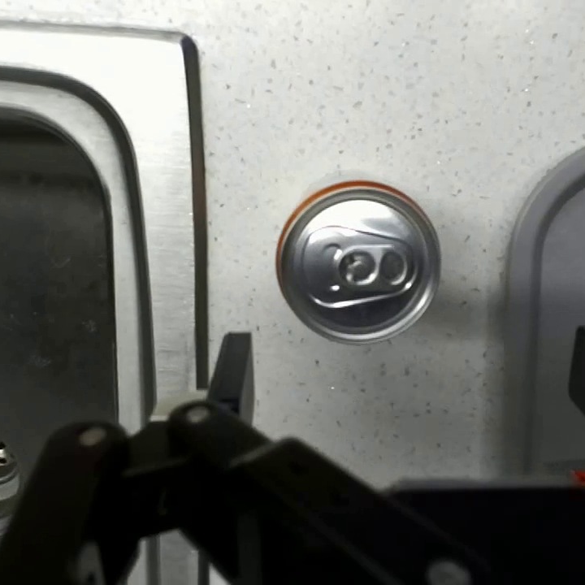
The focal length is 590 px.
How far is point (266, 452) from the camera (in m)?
0.095
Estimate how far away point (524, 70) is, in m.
0.279
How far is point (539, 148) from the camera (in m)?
0.287
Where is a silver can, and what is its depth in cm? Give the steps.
Location: (358, 246)
Opposite edges: (301, 204), (416, 319)
Size in pixels = √((416 − 301)² + (319 − 204)²) = 163 px
Physical size ≈ 5.6 cm
Depth = focal length × physical size ÷ size in pixels = 590 × 5.6 ÷ 163 = 20.3 cm
